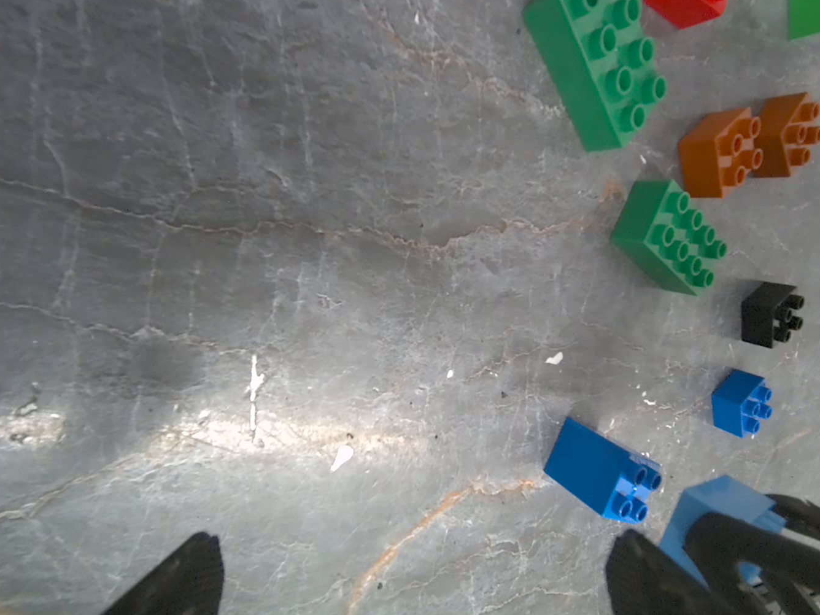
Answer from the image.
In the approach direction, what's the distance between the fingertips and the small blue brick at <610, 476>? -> 0.081 m along the approach axis.
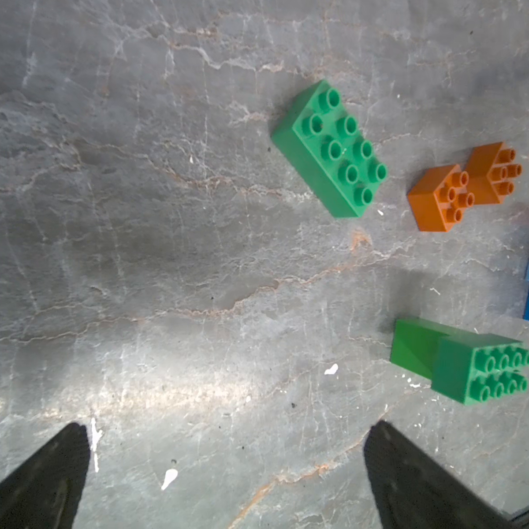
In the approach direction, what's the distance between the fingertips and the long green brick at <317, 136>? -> 0.092 m along the approach axis.
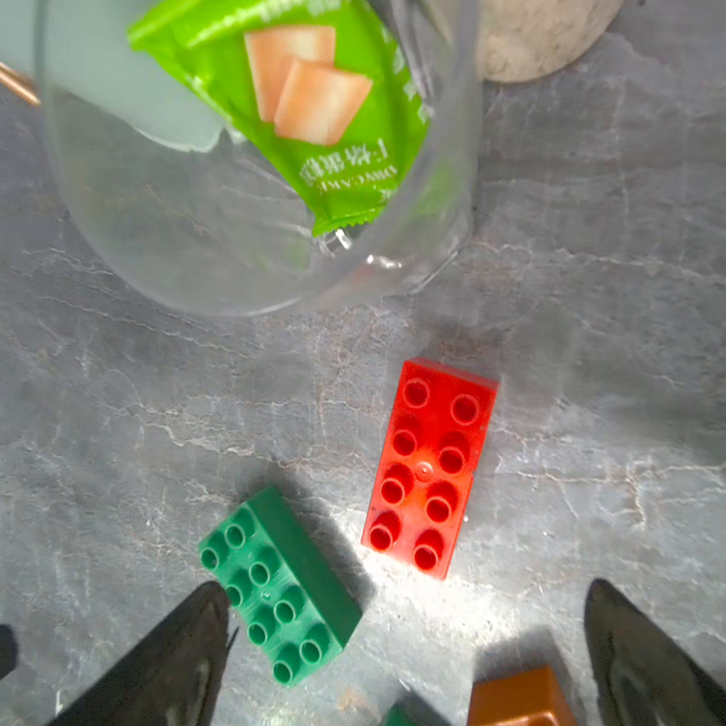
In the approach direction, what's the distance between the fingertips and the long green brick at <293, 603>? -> 0.036 m along the approach axis.
